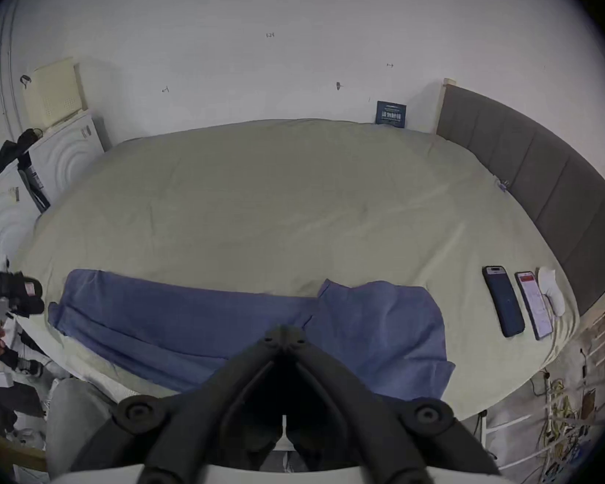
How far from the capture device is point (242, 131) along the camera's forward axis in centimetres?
81.1

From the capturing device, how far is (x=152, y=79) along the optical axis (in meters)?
0.749

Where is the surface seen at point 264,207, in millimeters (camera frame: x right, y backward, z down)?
(-78, -423, -71)

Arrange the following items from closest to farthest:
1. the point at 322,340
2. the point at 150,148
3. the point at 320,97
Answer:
1. the point at 322,340
2. the point at 150,148
3. the point at 320,97

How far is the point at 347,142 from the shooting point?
69.8cm

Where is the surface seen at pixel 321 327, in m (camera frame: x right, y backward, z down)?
(0.024, -0.235, 0.102)

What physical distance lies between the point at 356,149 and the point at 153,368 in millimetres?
757

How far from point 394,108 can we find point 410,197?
2.716 ft

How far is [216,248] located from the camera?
1.143 feet

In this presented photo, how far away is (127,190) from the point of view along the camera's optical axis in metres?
0.490

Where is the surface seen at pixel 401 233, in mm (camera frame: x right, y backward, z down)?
(192, -377, -15)

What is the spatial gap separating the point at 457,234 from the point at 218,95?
121.3cm

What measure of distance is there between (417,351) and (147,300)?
1.228ft

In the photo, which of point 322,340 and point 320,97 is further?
point 320,97

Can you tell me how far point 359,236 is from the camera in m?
0.372

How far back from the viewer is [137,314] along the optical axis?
9.40 inches

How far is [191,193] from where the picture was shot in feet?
1.521

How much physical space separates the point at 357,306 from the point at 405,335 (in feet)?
0.226

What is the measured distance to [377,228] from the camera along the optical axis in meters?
0.386

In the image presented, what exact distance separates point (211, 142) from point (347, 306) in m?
0.795

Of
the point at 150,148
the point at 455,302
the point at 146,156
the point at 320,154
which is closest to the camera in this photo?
the point at 455,302

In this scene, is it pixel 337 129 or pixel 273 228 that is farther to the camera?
pixel 337 129

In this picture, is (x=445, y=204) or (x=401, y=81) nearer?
(x=445, y=204)
